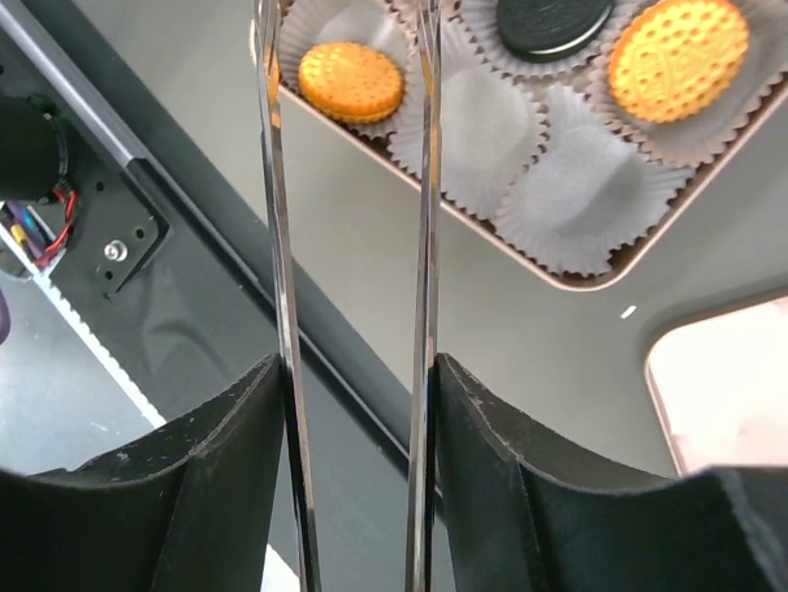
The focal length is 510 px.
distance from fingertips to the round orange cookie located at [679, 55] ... 6.7 inches.
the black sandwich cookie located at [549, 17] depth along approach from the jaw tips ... 5.4 inches.
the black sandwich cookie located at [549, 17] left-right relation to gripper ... Right.
